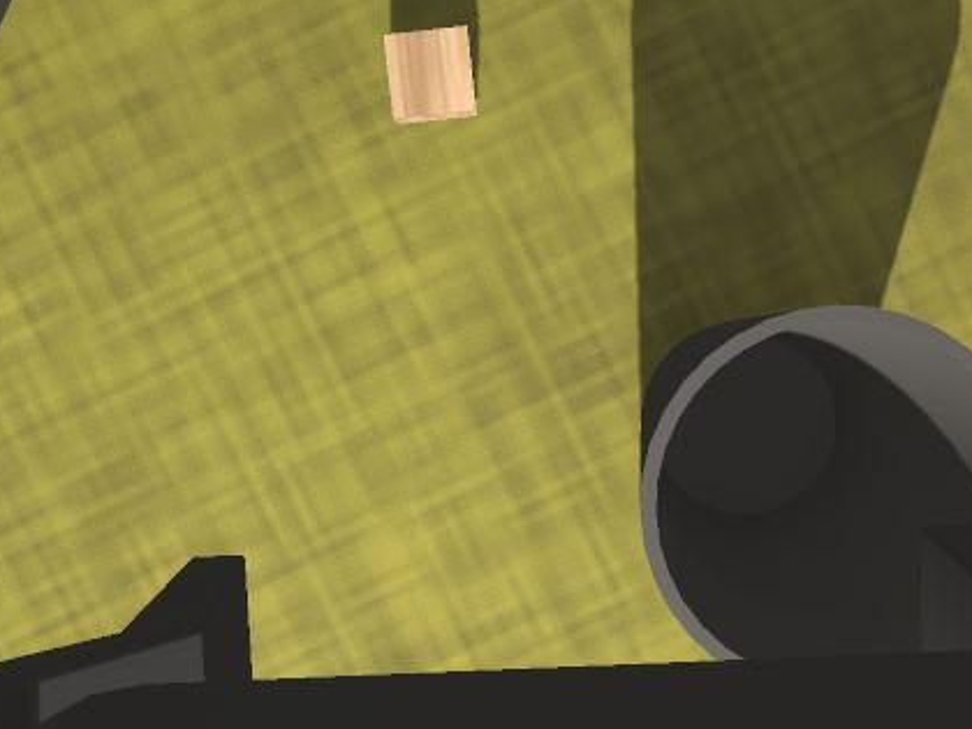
> In the approach direction, what's the distance between the fingertips and point (908, 385)? Give it in cm. Leave out the unit.
12.1
> Sideways, where's the cube compared to the fingertips? Give it in cm.
2.5 left
> What lateral correction lines the TCP up with the cup? Give it in cm.
7.4 right
> Teleop check — nudging the hand 7 centimetres forward, would it still be short of the cube?
Yep
